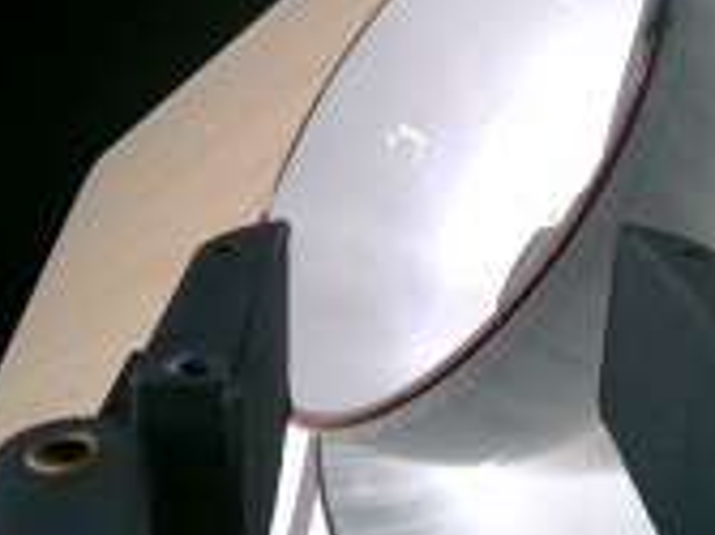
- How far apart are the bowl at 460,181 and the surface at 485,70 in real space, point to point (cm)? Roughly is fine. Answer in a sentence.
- The bowl at 460,181 and the surface at 485,70 are 3 centimeters apart.
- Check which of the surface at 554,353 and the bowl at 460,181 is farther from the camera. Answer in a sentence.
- Between the surface at 554,353 and the bowl at 460,181, the object deeper in the scene is the bowl at 460,181.
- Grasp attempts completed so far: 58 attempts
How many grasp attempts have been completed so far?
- 58 grasp attempts have been completed so far.
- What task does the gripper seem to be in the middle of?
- It seems to be picking up or placing a piece of white dishware.
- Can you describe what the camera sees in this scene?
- Two dark gripper jaws reach in from the left and right, with a glossy white dish edged by a thin brown rim between them. Another white, dark-rimmed piece shows at the bottom, and a pale wood-grained surface lies on the left. The top left corner of the background is black.
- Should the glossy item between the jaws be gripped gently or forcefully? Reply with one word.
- Gently
